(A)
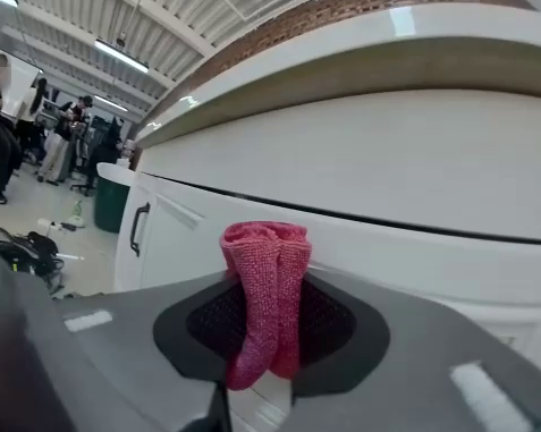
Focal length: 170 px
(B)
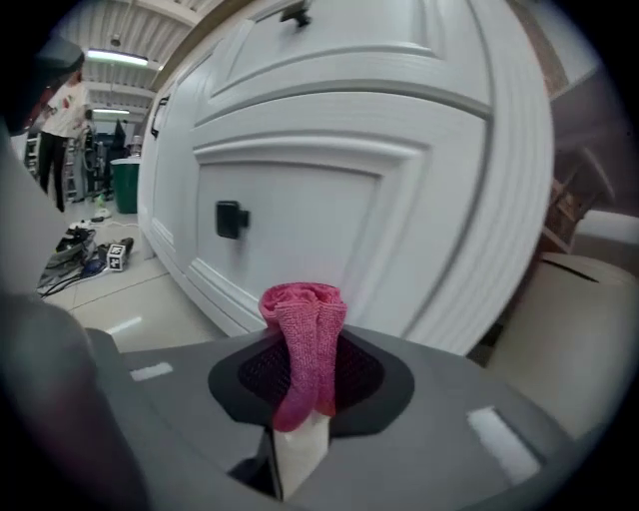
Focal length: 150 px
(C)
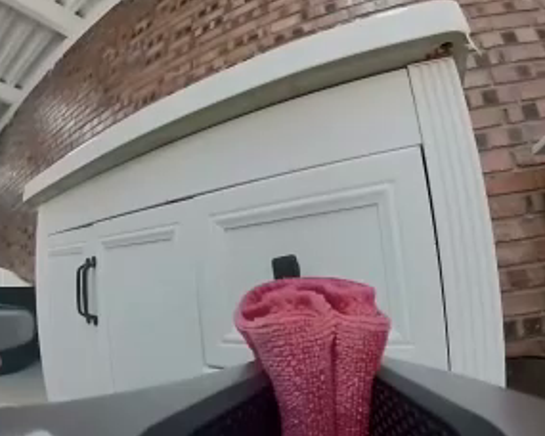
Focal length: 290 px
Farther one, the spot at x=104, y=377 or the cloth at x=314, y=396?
the spot at x=104, y=377
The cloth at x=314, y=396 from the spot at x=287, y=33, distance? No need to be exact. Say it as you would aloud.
one hundred nine centimetres
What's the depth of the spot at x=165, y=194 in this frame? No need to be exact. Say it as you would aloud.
forty-three centimetres
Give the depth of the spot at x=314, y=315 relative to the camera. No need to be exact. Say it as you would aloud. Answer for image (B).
eight centimetres
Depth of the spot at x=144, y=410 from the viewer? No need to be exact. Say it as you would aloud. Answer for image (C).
six centimetres
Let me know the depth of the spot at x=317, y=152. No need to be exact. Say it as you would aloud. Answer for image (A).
twelve centimetres
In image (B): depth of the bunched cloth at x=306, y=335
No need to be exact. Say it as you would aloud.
eight centimetres
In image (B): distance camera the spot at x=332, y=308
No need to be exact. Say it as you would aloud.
nine centimetres
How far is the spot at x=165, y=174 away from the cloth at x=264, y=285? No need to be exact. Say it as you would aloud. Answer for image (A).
thirty-four centimetres
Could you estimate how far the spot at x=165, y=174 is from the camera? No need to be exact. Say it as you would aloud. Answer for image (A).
thirty-two centimetres
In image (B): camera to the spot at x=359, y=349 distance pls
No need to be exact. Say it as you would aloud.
seven centimetres
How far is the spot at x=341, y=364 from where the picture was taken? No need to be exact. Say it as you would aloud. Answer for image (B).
nine centimetres
